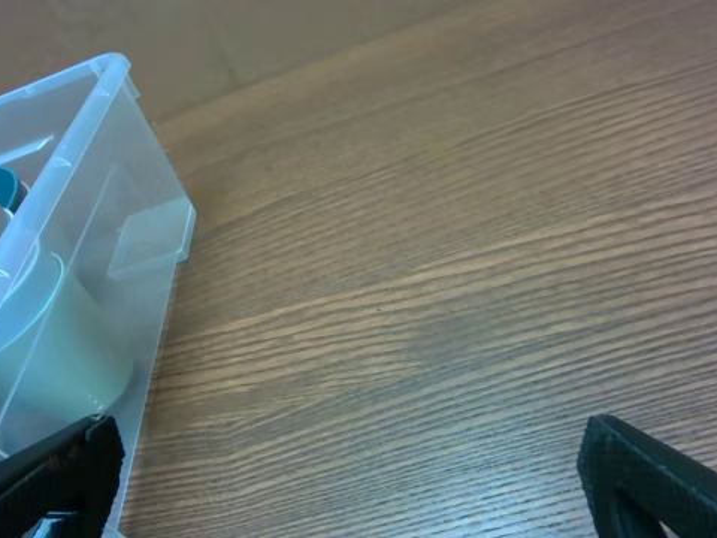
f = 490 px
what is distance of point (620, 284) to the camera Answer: 255 millimeters
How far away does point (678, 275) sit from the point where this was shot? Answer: 248 millimeters
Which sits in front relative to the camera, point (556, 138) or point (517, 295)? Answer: point (517, 295)
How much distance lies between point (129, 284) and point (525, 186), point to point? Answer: 265 millimeters
